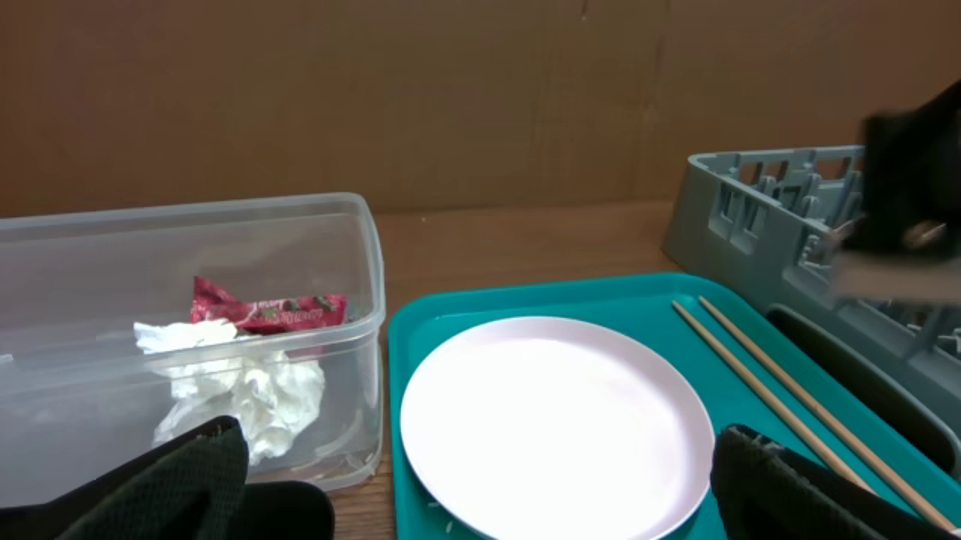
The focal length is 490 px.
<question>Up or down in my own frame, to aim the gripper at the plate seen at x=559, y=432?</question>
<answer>In the gripper's frame, the vertical direction toward the plate seen at x=559, y=432 is down.</answer>
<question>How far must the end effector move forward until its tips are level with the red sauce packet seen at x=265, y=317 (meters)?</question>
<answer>About 0.221m.</answer>
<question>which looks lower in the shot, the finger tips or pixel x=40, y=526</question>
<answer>Pixel x=40, y=526 is lower in the shot.</answer>
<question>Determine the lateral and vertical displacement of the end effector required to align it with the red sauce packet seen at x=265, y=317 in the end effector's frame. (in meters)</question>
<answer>It's 0.152m left and 0.107m down in the gripper's frame.</answer>
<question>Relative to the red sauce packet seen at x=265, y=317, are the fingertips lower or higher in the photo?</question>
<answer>The fingertips are lower in the photo.</answer>
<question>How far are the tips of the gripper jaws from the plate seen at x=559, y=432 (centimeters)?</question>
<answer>22.3cm away.</answer>
